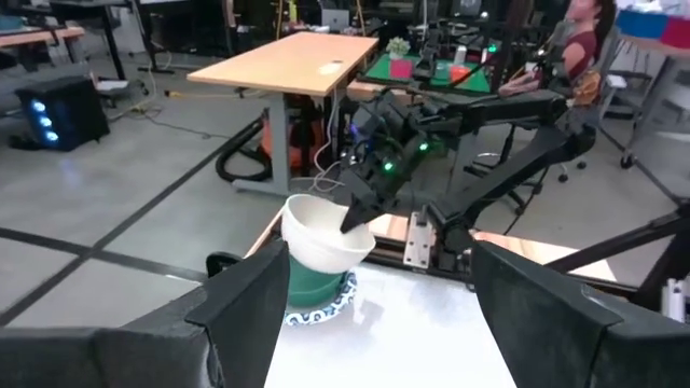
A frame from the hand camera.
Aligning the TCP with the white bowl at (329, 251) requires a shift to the left.
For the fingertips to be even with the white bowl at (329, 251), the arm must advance 30.8 centimetres.
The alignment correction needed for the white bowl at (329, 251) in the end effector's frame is 3.5 centimetres left and 16.7 centimetres down.
